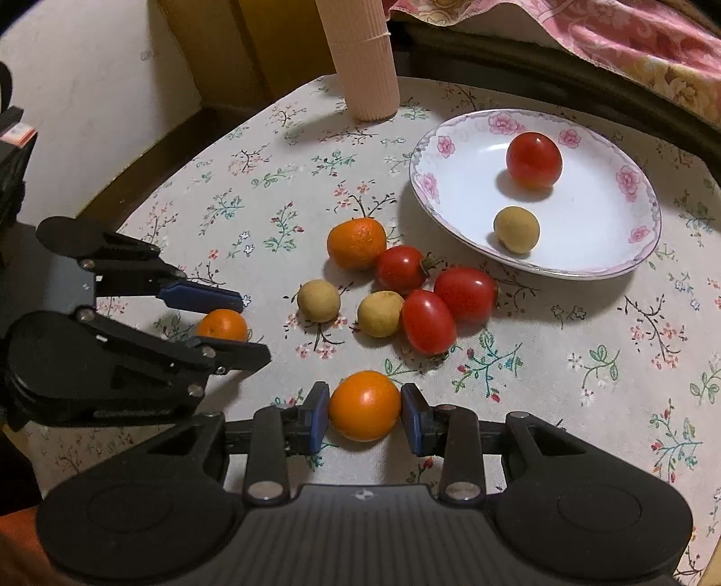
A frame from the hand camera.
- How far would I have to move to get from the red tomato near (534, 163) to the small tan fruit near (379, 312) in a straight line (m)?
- approximately 0.150 metres
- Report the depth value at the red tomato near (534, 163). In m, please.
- approximately 0.193 metres
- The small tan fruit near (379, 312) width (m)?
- approximately 0.023 metres
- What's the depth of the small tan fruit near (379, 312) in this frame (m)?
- approximately 0.176 metres
